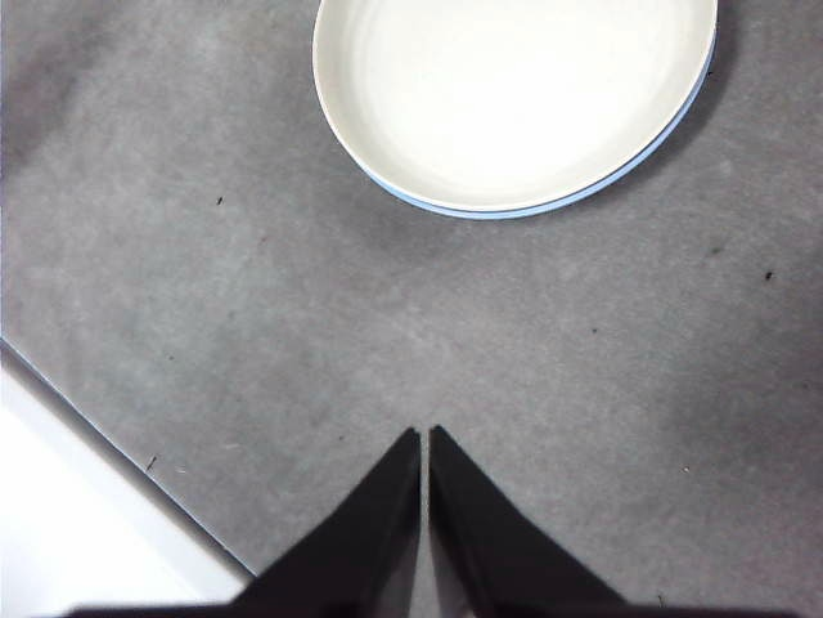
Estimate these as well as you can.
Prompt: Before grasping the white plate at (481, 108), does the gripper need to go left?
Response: No.

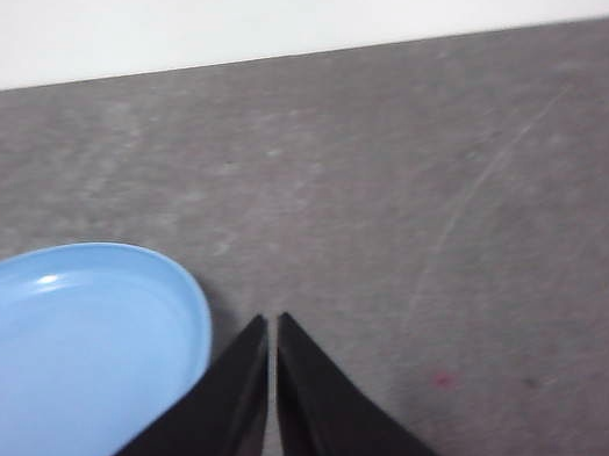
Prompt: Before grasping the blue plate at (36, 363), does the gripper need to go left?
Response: Yes.

